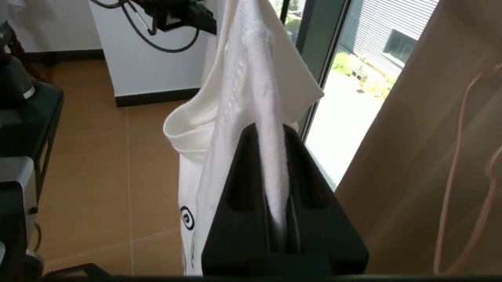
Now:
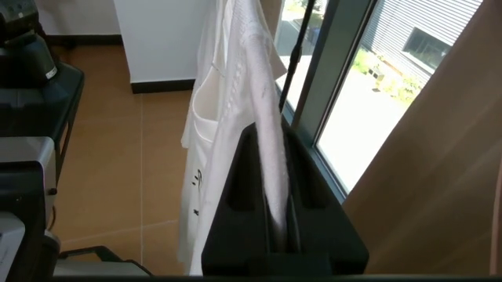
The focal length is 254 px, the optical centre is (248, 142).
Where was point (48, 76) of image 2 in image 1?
[25, 96]
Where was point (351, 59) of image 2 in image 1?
[330, 61]
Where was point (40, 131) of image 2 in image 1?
[19, 152]
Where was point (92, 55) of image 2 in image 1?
[75, 70]
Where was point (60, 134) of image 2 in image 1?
[40, 153]
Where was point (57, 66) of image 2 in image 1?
[35, 85]
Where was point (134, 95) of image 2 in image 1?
[119, 108]
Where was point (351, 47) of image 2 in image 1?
[329, 48]
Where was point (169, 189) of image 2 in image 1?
[159, 201]
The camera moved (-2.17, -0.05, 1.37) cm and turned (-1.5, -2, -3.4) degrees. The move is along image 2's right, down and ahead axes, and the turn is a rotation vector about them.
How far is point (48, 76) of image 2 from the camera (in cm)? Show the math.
In image 1: (25, 96)
Lens distortion: small
Corrected for the turn = (25, 96) rotated by (1.5, 2, 3.4) degrees = (42, 78)
Shift in x = 42 - 48 = -6 px, too small to triangulate
Depth ≈ 46.5 cm
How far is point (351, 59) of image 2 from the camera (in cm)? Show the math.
In image 1: (330, 61)
Lens distortion: small
Corrected for the turn = (330, 61) rotated by (1.5, 2, 3.4) degrees = (346, 58)
Shift in x = 346 - 351 = -5 px, too small to triangulate
Depth ≈ 108.4 cm
